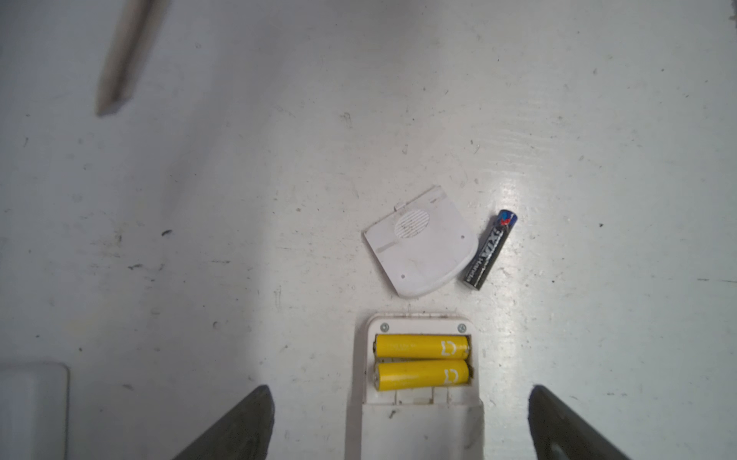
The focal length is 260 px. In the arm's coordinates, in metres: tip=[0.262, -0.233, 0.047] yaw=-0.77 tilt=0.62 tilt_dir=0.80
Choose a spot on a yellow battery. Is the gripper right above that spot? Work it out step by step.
Yellow battery: at (433, 372)
Where the gripper would land: (392, 383)
Gap right in the image ≈ 0.018 m
Gap up in the image ≈ 0.003 m
Image right, in the arm's axes = (cos(yaw), sin(yaw)) = (cos(-0.77), sin(-0.77)) = (0.718, -0.696)
Image up, in the arm's axes = (-sin(yaw), cos(yaw)) = (0.696, 0.718)
Move = gap right × image right + gap up × image up = 0.018 × (0.718, -0.696) + 0.003 × (0.696, 0.718) = (0.015, -0.010) m
Target = tip + move = (0.262, -0.233) + (0.015, -0.010) = (0.277, -0.243) m
Distance to move = √(0.015² + (-0.010)²) = 0.018 m
Lined up (within 0.02 m)? 0.018 < 0.02, so yes
